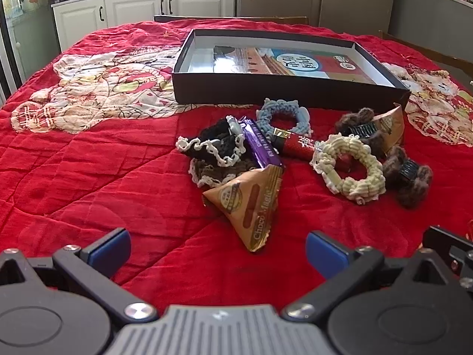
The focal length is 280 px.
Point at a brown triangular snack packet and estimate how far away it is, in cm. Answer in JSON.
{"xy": [247, 200], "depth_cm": 18.3}
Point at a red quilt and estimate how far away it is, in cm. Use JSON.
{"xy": [38, 190], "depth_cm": 22.2}
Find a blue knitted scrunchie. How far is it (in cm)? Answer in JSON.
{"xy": [289, 108], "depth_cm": 29.7}
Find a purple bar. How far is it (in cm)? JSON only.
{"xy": [264, 153], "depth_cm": 22.7}
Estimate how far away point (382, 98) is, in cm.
31.3
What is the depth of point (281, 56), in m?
0.45
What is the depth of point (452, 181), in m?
0.23
